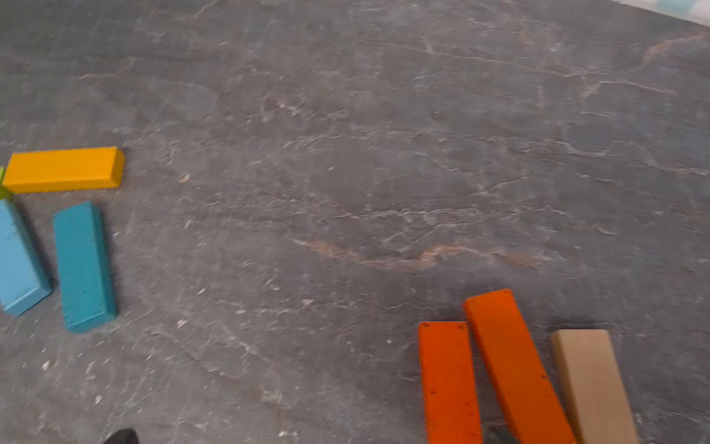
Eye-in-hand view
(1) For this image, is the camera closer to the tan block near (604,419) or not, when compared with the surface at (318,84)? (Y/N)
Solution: Y
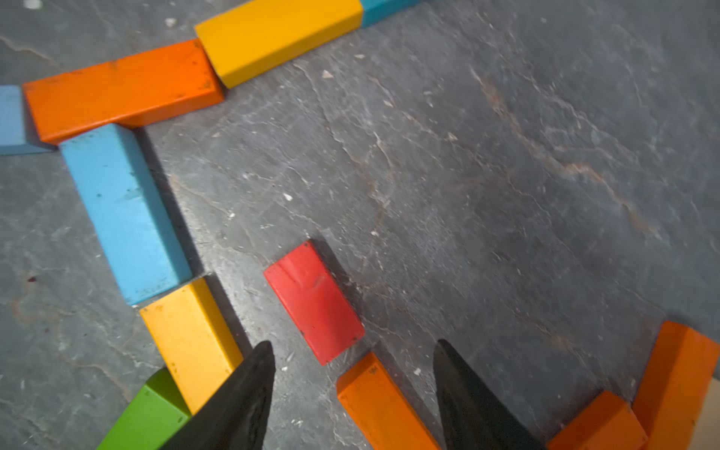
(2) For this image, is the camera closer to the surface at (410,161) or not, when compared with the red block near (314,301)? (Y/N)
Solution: N
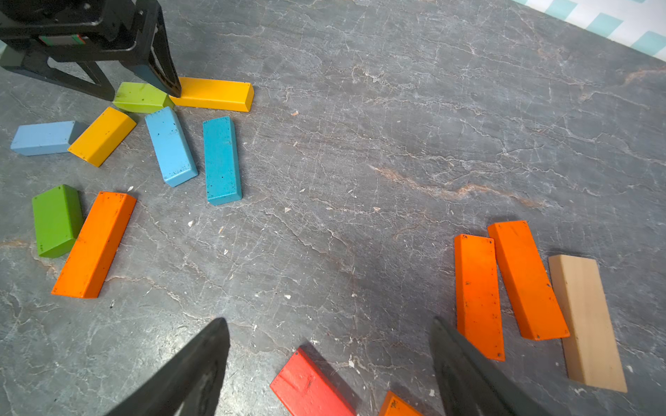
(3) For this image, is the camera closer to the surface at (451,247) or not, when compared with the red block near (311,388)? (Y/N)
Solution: N
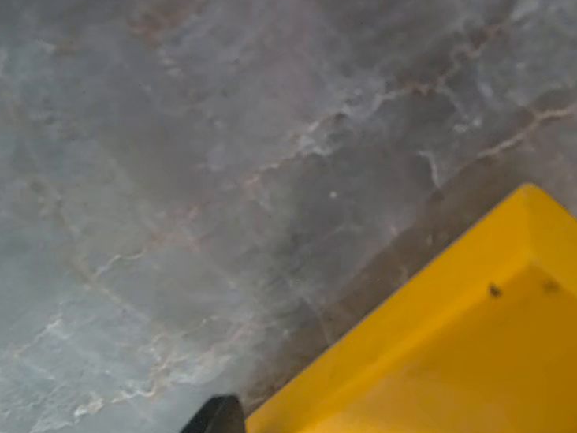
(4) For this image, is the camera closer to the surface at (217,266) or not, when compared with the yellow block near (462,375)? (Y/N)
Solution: N
